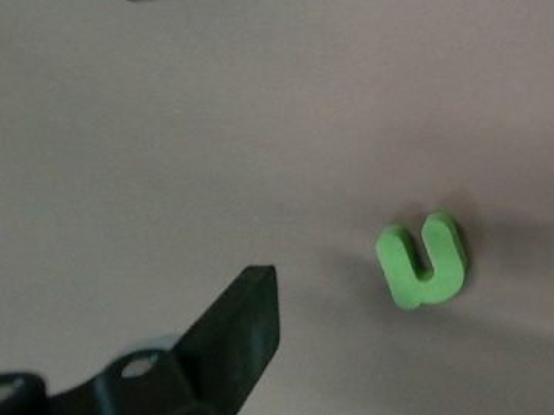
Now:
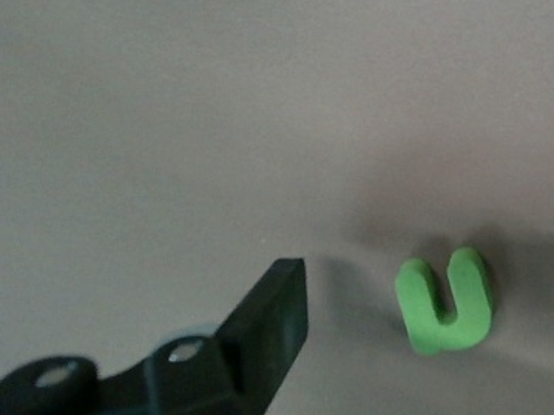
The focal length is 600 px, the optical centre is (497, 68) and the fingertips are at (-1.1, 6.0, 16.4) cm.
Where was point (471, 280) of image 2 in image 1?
[444, 241]
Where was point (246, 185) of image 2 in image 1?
[235, 170]
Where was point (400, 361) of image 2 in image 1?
[386, 317]
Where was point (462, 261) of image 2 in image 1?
[435, 224]
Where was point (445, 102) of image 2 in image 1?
[410, 82]
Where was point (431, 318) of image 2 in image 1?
[410, 276]
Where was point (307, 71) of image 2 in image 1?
[283, 63]
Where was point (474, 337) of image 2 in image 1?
[450, 290]
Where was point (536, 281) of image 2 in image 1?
[504, 238]
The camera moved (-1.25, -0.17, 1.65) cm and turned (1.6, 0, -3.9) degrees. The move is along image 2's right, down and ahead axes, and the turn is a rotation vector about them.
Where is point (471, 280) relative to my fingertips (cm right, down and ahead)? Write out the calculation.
Same point in image 1: (444, 241)
Lens distortion: small
Without the rotation = (444, 241) rotated by (-1.6, 0, 3.9) degrees = (431, 255)
Shift in x = 431 - 471 = -40 px
Pixels from centre = 431 - 497 = -66 px
Depth = (focal length × move right - pixels from centre × move ahead) / shift = (600 × (-1.25) - (-66) × 1.65) / (-40) = (-750 - (-108.9)) / (-40) = -641.1 / (-40) = 16.0 cm
Right of the camera = (x - centre x) × depth / focal length = (471 - 497) × 16.0 / 600 = -0.7 cm
Down from the camera = (y - centre y) × depth / focal length = (280 - 68) × 16.0 / 600 = 5.7 cm
From the fingertips = (right, down, depth) - fingertips = (-0.7, 5.7, 16.0) - (-1.1, 6.0, 16.4) = (0.4, -0.3, -0.4) cm
Between the fingers? yes
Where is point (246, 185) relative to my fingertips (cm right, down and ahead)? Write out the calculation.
Same point in image 1: (235, 170)
Lens distortion: small
Without the rotation = (235, 170) rotated by (-1.6, 0, 3.9) degrees = (227, 169)
Shift in x = 227 - 246 = -19 px
Pixels from centre = 227 - 497 = -270 px
Depth = (focal length × move right - pixels from centre × move ahead) / shift = (600 × (-1.25) - (-270) × 1.65) / (-19) = (-750 - (-445.5)) / (-19) = -304.5 / (-19) = 16.0 cm
Right of the camera = (x - centre x) × depth / focal length = (246 - 497) × 16.0 / 600 = -6.7 cm
Down from the camera = (y - centre y) × depth / focal length = (185 - 68) × 16.0 / 600 = 3.1 cm
From the fingertips = (right, down, depth) - fingertips = (-6.7, 3.1, 16.0) - (-1.1, 6.0, 16.4) = (-5.6, -2.9, -0.4) cm
Between the fingers? no
